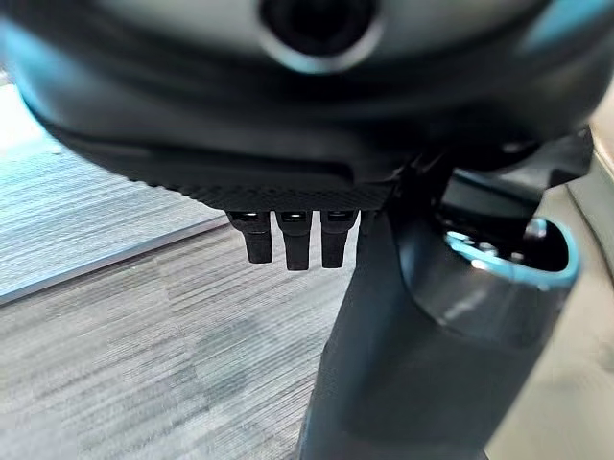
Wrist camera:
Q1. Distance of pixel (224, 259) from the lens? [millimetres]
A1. Approx. 658 millimetres

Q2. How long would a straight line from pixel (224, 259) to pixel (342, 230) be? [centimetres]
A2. Approx. 55.7 centimetres

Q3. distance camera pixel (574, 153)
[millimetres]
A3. Approx. 60 millimetres

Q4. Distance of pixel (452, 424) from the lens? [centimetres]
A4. Approx. 8.5 centimetres

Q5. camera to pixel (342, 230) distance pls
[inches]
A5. Approx. 6.0 inches

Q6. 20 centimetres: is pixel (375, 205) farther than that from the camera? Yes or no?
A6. No

